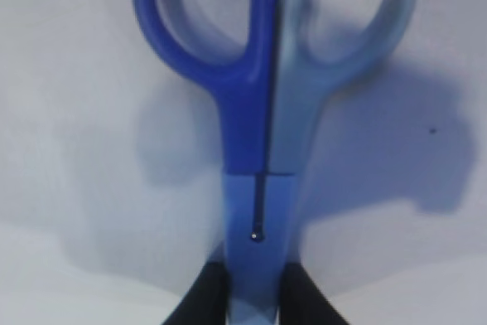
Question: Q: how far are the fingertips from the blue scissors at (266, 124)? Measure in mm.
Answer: Around 55 millimeters

